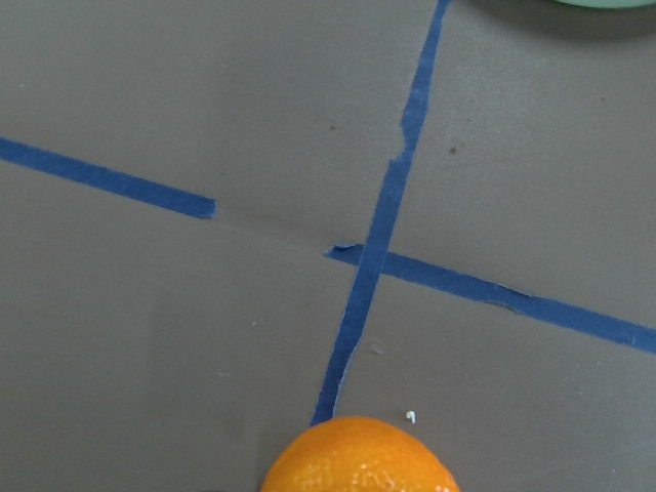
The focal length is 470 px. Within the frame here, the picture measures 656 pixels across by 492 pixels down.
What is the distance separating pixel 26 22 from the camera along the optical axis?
0.774ft

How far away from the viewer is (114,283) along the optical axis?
0.21 metres

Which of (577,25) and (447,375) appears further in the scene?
(577,25)

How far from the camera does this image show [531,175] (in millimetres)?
215

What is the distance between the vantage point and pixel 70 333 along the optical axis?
0.684 feet

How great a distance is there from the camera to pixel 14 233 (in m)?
0.22

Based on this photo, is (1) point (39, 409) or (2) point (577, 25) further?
(2) point (577, 25)

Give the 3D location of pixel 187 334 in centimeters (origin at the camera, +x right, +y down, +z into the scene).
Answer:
(-6.2, 4.0, 20.7)

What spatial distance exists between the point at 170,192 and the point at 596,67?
0.683ft

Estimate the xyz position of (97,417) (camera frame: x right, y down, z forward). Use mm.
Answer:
(-99, 74, 202)

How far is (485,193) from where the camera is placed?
214 millimetres

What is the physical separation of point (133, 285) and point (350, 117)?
0.410ft

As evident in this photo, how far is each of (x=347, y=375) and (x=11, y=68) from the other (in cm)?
22.0

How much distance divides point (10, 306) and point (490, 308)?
0.21 m

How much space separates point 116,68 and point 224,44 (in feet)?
0.18

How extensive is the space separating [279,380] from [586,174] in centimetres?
16.6

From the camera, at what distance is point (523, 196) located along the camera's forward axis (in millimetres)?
213

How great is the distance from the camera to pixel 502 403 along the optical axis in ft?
0.65

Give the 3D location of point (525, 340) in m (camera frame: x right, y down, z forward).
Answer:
(0.085, 0.042, 0.203)

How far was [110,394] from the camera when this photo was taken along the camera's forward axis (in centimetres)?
20.4
